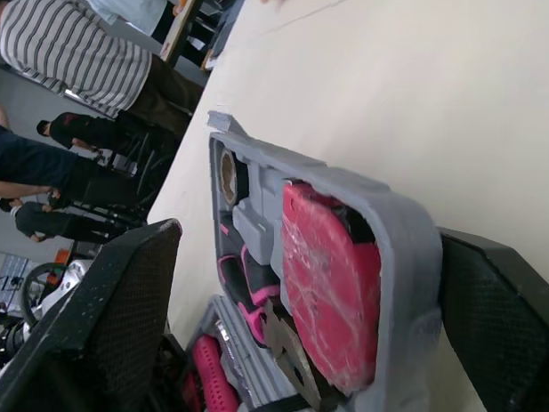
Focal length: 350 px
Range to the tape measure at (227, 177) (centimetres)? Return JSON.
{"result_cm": 17.8}
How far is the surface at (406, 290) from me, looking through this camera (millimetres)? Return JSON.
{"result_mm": 72}
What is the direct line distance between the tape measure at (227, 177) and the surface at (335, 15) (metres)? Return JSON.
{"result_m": 0.253}
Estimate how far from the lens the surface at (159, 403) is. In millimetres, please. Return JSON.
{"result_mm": 245}
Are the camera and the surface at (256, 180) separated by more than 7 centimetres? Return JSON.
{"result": true}
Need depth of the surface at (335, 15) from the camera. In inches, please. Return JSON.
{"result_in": 13.4}
